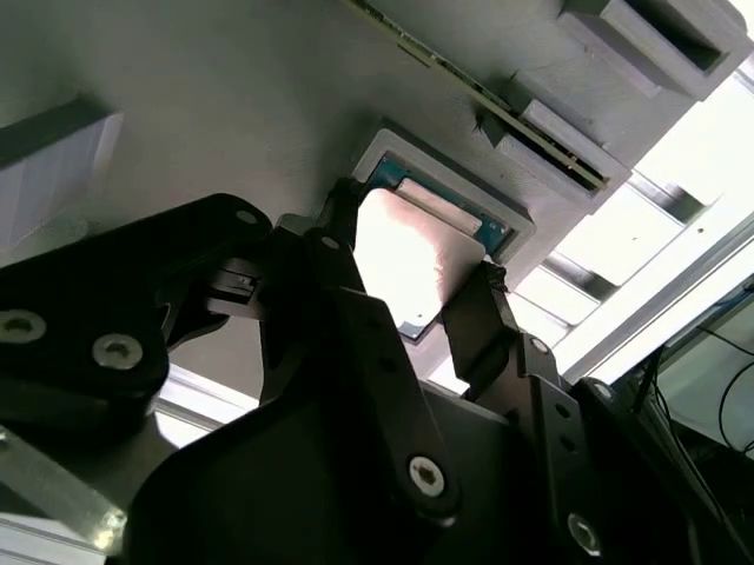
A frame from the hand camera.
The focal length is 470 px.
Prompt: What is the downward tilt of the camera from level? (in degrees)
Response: 53

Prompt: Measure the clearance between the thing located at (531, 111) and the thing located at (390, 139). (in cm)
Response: 1.2

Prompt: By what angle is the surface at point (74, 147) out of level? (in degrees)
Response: 87

